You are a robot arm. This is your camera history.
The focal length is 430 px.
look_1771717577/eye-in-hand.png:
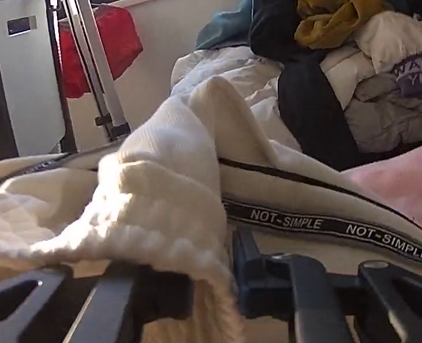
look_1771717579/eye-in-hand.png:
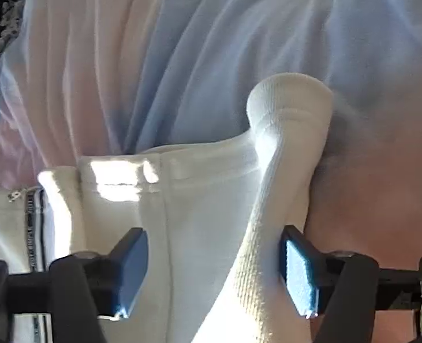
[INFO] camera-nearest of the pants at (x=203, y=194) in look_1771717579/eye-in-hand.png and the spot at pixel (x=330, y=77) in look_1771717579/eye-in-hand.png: The spot at pixel (x=330, y=77) in look_1771717579/eye-in-hand.png.
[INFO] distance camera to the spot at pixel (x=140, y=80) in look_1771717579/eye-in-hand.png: 326 millimetres.
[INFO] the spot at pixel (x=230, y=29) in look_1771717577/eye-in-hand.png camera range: 1126 millimetres.
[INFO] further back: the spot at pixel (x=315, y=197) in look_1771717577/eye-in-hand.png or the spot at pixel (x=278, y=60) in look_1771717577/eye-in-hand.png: The spot at pixel (x=278, y=60) in look_1771717577/eye-in-hand.png.
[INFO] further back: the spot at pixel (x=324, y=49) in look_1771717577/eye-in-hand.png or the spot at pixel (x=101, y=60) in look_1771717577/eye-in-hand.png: The spot at pixel (x=101, y=60) in look_1771717577/eye-in-hand.png.
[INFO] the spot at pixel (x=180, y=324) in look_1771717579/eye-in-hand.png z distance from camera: 247 millimetres.
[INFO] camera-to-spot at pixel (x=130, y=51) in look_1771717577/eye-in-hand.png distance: 1290 millimetres.
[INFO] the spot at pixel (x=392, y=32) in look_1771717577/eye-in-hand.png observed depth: 797 millimetres.
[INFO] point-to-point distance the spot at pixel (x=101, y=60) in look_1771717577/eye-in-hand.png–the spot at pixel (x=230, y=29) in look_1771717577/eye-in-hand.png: 359 millimetres.
